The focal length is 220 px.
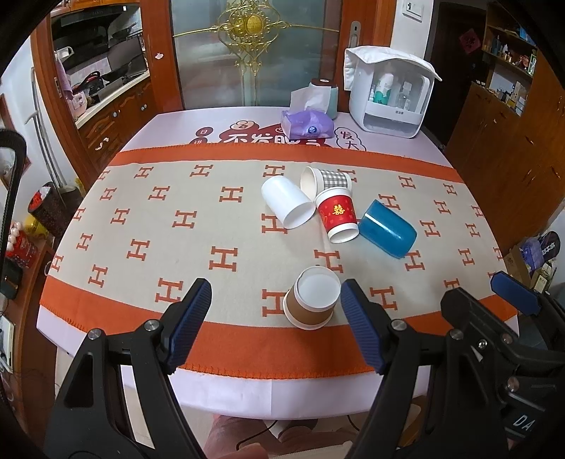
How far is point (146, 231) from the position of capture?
15.46 inches

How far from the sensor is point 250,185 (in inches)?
18.87

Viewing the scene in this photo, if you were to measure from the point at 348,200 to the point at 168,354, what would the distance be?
1.193 ft

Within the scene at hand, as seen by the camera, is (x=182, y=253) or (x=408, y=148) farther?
(x=408, y=148)

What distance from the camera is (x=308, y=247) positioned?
0.386 meters

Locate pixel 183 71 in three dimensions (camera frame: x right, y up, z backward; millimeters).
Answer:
(-381, 613, -658)

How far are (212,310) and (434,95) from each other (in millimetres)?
3687

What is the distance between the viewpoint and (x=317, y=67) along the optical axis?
696 millimetres

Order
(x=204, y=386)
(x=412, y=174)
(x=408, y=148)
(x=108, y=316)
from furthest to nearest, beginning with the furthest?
1. (x=408, y=148)
2. (x=412, y=174)
3. (x=108, y=316)
4. (x=204, y=386)

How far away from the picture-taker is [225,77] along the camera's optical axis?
28.17 inches

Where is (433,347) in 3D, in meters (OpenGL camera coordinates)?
(0.066, -0.053, -0.063)

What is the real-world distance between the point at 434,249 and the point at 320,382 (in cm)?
35.9

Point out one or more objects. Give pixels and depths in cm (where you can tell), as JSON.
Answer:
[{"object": "table", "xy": [141, 212], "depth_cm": 42.3}, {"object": "white cup", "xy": [287, 206], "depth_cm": 37.2}, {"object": "red cup", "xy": [337, 214], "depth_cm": 35.9}, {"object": "teal roll", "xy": [333, 104]}, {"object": "brown paper cup", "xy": [311, 304], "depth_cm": 23.9}, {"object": "blue plastic cup", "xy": [387, 228], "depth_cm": 35.0}]

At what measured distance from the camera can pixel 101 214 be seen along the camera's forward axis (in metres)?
0.414

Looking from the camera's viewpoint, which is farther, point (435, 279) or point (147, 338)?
point (435, 279)

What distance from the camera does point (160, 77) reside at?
0.650 meters

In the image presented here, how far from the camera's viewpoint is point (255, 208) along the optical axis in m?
0.438

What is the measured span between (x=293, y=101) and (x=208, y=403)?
0.685 meters
